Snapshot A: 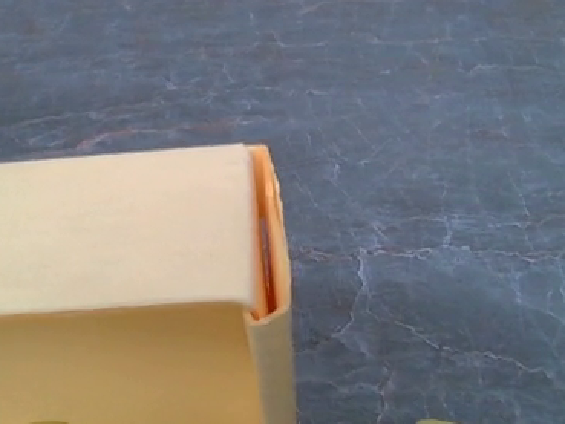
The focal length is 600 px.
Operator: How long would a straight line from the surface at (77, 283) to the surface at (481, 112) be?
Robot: ~26.7 cm
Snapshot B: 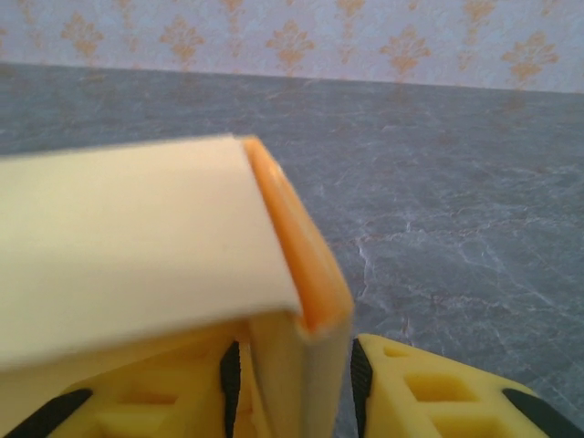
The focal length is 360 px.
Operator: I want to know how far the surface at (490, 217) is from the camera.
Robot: ~21.6 cm
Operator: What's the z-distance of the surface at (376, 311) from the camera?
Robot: ~15.7 cm
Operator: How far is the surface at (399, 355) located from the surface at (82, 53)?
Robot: ~57.9 cm
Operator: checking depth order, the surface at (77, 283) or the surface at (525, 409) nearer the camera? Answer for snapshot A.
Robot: The surface at (77, 283)
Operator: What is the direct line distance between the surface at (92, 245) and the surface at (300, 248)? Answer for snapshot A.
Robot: ~15.2 cm
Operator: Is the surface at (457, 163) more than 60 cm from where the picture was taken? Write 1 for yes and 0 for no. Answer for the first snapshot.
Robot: 0
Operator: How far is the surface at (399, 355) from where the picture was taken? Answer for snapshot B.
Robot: ~7.7 cm
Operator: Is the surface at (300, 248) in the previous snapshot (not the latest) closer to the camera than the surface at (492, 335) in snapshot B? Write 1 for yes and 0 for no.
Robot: 0
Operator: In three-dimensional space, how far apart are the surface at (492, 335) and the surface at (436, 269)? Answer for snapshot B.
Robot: ~4.0 cm
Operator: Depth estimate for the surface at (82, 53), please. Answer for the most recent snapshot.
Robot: ~48.9 cm
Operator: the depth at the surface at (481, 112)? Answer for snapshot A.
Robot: ~30.8 cm
